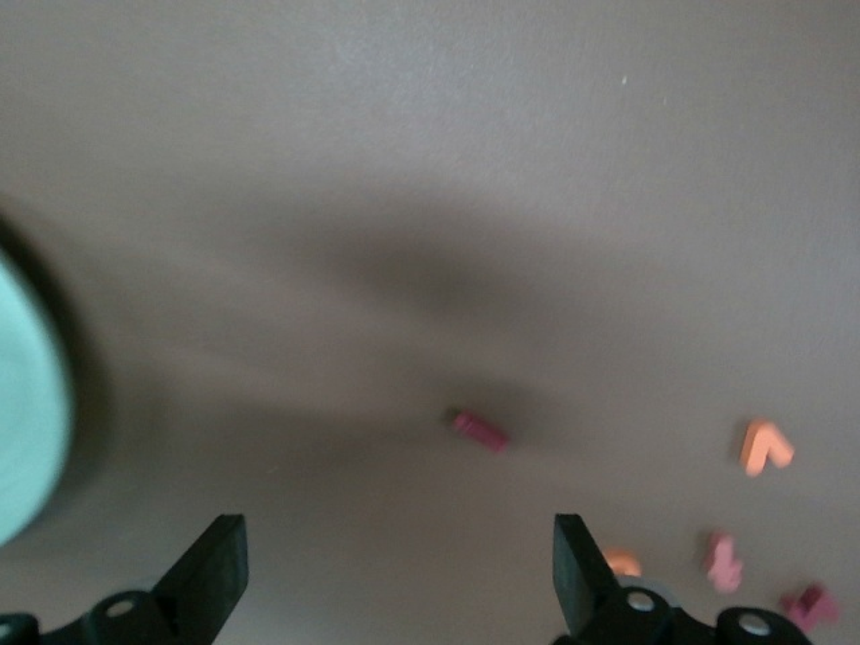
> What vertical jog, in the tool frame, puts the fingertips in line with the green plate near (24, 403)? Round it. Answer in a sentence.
Seen from the wrist camera, the green plate near (24, 403) sits off the gripper axis vertically, at 2 centimetres up.
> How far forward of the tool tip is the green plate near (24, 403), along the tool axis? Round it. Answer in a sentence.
Only counting the approach direction, the green plate near (24, 403) is forward of the fingertip plane by 6 centimetres.
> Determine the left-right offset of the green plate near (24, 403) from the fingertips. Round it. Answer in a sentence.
The off-center distance of the green plate near (24, 403) from the gripper centerline is 17 centimetres to the left.
